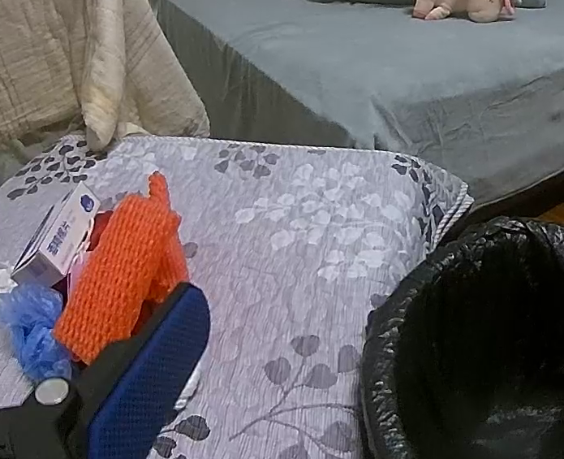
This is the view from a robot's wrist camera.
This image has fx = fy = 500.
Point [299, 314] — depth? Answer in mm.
419 mm.
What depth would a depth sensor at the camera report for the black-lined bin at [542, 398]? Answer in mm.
437 mm.
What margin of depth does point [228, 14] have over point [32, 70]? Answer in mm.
807 mm.
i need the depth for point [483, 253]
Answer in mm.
400 mm.
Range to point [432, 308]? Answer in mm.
380 mm.
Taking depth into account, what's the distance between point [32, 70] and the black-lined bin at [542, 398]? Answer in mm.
810 mm.
